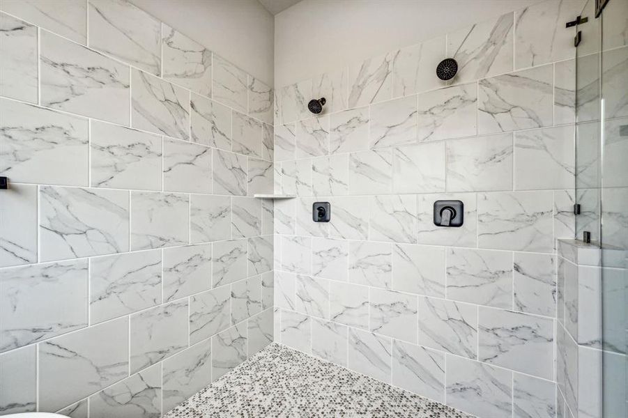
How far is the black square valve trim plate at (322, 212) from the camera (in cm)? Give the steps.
Opposite edges: (321, 201), (321, 222)
Physical size ≈ 12.5 cm
Size in the image = 222 - 201 = 21 px
Focal length ≈ 250 px
Distance = focal length · physical size / size in the image = 250 · 12.5 / 21 = 148.8 cm
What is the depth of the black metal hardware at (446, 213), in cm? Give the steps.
Opposite edges: (433, 213), (463, 213)
Physical size ≈ 14.0 cm
Size in the image = 463 - 433 = 30 px
Distance = focal length · physical size / size in the image = 250 · 14.0 / 30 = 116.7 cm
